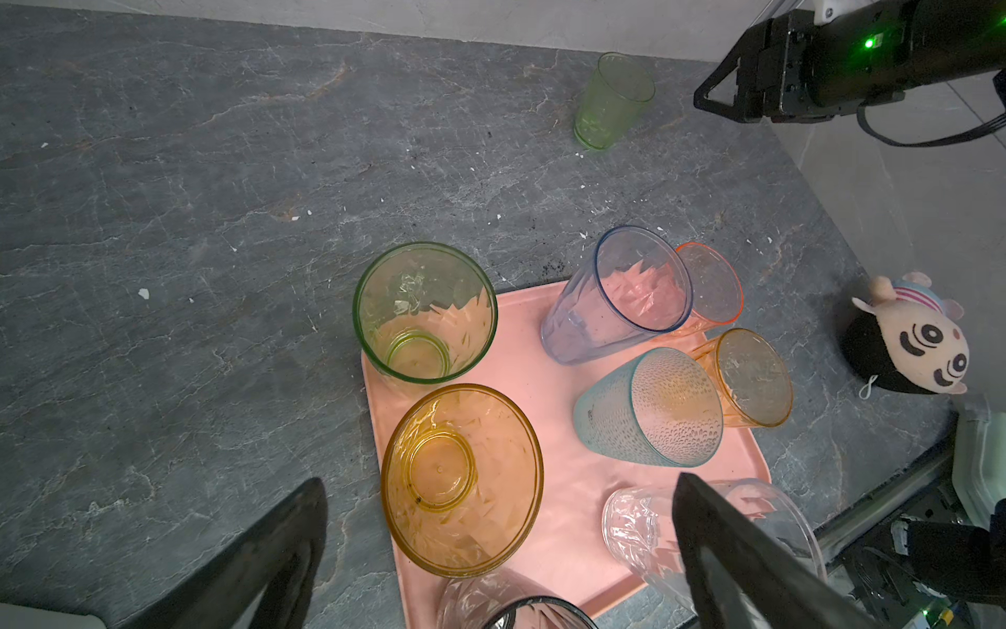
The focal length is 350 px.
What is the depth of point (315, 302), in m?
0.328
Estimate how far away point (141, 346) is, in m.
0.279
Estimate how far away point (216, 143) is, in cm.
36.1
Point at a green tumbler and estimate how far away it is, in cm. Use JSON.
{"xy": [609, 123], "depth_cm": 46.8}
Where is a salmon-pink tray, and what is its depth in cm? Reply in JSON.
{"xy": [560, 557], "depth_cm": 30.3}
